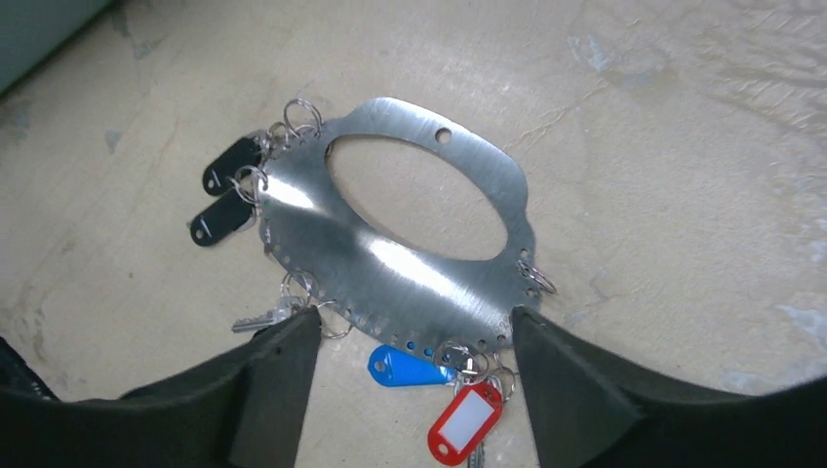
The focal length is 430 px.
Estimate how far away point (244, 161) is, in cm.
26.6
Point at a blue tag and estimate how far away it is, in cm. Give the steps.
Location: (397, 370)
Edge pixels: (369, 359), (435, 384)
Apparent size = √((435 - 369)² + (384 - 359)²) = 71 px
Real size ≈ 3.8 cm
Depth = focal length · real size / apparent size = 430 · 3.8 / 71 = 23.0 cm
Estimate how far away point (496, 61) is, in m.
0.224
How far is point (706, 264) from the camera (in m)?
0.185
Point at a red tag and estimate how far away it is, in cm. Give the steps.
Location: (472, 413)
Edge pixels: (446, 408), (483, 437)
Apparent size = √((483 - 446)² + (437 - 408)²) = 47 px
Real size ≈ 2.2 cm
Depth = focal length · real size / apparent size = 430 · 2.2 / 47 = 20.1 cm
